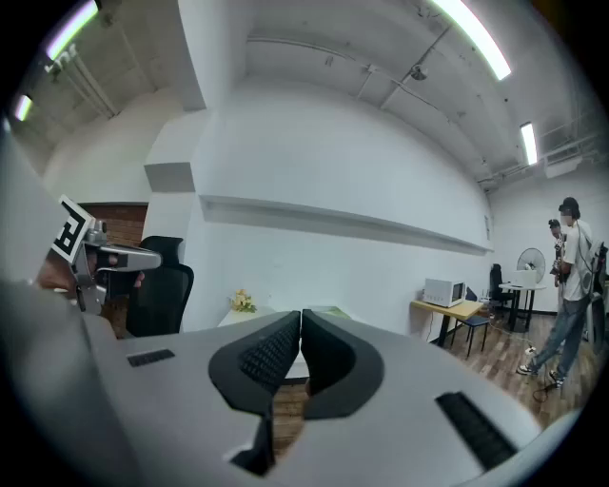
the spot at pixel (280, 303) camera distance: 103 cm
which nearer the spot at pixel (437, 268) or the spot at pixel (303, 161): The spot at pixel (303, 161)
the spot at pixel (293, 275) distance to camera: 108 cm
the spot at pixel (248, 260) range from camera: 102 cm
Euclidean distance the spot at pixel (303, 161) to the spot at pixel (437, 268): 204 cm
